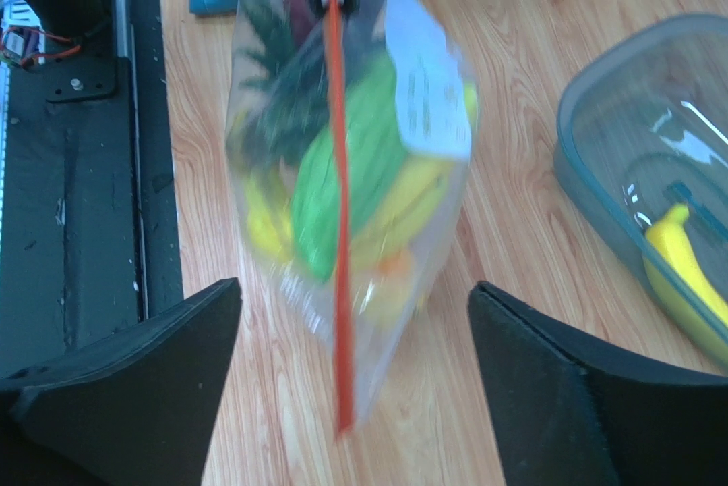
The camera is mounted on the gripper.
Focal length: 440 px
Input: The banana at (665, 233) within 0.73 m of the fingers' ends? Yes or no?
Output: Yes.
